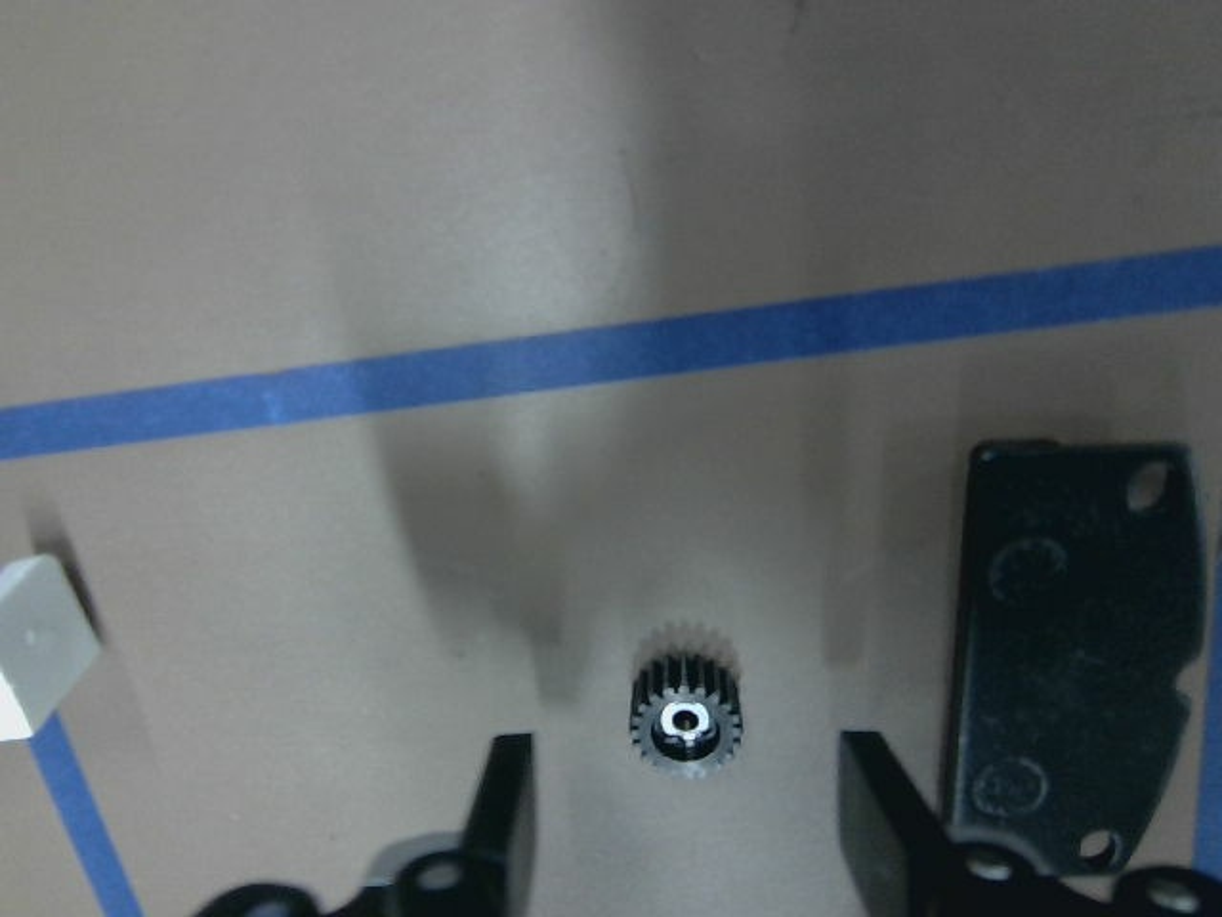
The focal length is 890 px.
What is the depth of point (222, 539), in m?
0.171
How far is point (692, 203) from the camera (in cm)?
14.5
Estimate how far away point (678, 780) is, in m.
0.184
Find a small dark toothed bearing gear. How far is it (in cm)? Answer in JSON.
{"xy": [684, 721], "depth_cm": 17.1}
